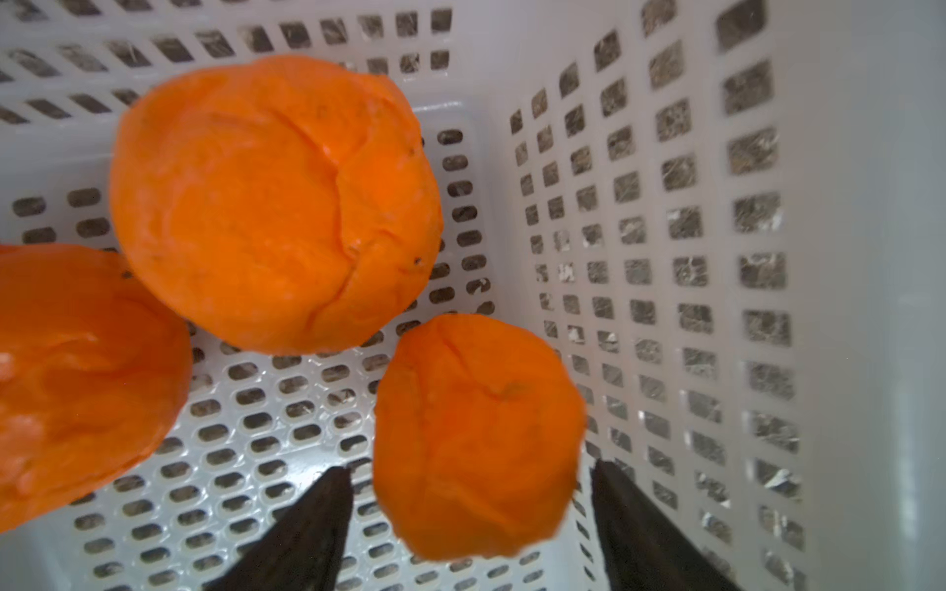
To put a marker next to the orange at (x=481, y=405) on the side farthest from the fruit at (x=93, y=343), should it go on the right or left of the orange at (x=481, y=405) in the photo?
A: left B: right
B

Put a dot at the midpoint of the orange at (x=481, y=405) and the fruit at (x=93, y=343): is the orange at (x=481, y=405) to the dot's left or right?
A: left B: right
B

